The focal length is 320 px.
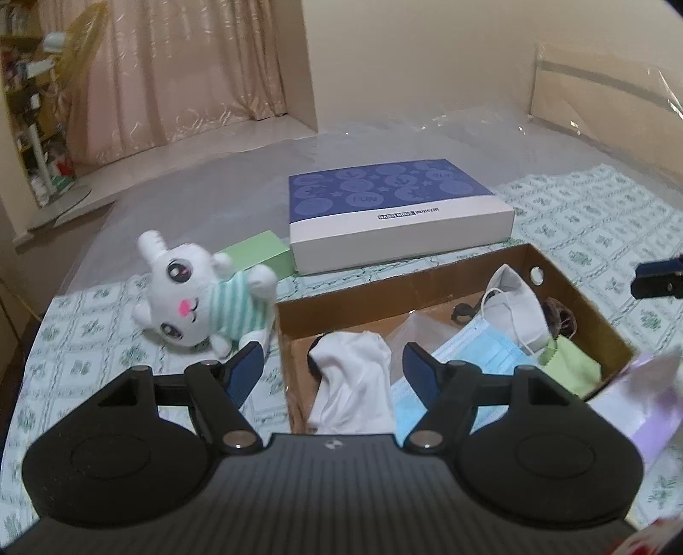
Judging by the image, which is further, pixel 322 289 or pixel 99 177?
pixel 99 177

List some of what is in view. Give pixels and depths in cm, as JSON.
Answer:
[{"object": "crumpled white knitted cloth", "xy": [354, 376], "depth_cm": 27.0}, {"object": "light blue pleated face mask", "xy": [483, 354], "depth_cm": 27.5}, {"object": "open brown cardboard box", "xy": [376, 295], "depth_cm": 35.5}, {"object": "flat blue-and-white gift box", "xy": [397, 209], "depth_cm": 48.4}, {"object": "light green square cloth", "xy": [568, 367], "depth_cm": 24.7}, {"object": "white folded cup-shaped mask", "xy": [517, 303], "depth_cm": 30.0}]

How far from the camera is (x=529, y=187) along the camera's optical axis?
0.638m

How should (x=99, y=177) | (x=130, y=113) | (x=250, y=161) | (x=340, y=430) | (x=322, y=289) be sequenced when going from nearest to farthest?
(x=340, y=430)
(x=322, y=289)
(x=250, y=161)
(x=99, y=177)
(x=130, y=113)

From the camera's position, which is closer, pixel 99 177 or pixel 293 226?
pixel 293 226

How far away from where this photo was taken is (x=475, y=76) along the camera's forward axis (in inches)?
47.52

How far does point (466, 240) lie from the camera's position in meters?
0.470

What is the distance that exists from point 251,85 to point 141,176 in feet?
2.866

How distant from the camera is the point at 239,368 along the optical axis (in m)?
0.107

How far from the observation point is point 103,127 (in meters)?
1.420

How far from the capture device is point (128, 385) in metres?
0.078

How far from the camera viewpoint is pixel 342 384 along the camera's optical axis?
0.888ft

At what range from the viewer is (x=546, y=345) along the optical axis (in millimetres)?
267

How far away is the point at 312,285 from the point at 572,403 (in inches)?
15.95

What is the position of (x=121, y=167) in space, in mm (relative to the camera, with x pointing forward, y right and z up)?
(1391, -1152, 559)

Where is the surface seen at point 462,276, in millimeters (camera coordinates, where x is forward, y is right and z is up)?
(372, 161, -8)

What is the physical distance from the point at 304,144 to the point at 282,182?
331 millimetres

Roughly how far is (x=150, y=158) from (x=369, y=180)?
4.489ft
